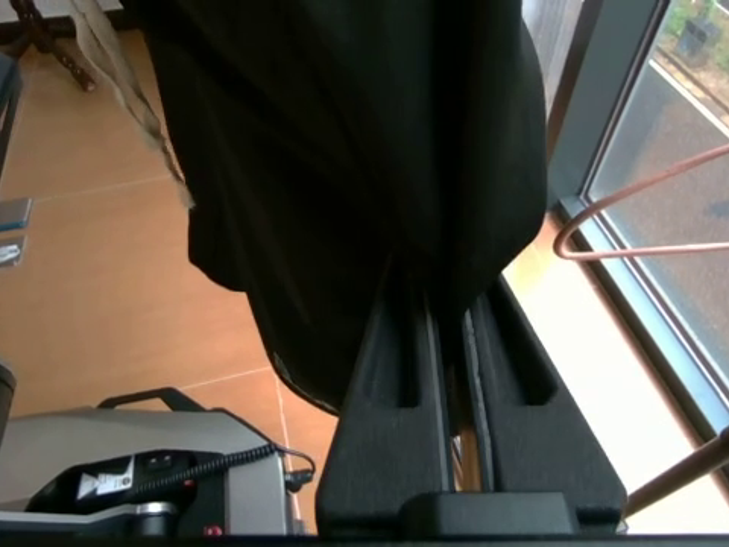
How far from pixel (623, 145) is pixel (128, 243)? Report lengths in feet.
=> Somewhere around 5 feet.
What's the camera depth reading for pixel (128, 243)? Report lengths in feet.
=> 5 feet or so.
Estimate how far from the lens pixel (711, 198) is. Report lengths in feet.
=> I'd estimate 4 feet.
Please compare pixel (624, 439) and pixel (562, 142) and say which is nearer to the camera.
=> Pixel (624, 439).
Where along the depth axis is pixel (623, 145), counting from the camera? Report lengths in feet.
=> 4 feet or so.
